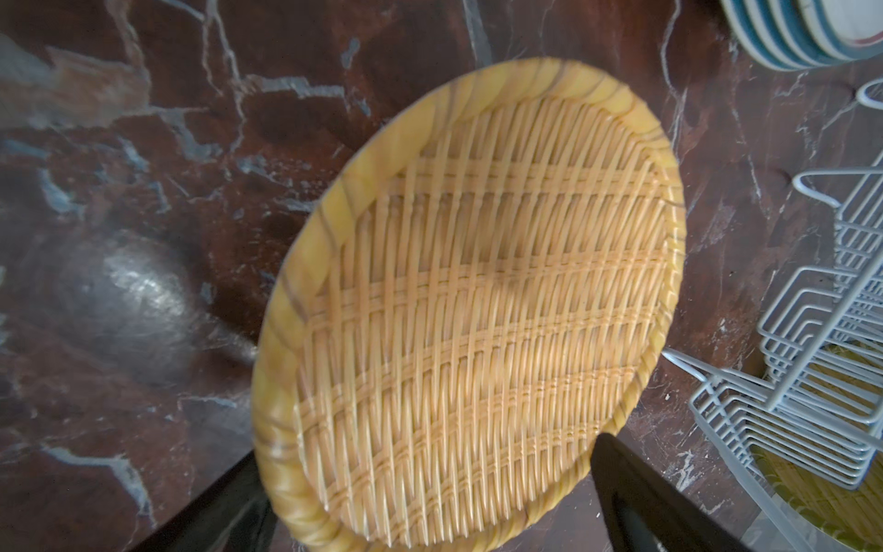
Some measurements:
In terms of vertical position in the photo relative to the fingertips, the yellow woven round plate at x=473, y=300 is further up.
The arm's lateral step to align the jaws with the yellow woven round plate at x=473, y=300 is 1.2 cm right.
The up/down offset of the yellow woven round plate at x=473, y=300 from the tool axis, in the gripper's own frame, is 3.1 cm up.
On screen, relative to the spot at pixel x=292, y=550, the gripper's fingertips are higher.
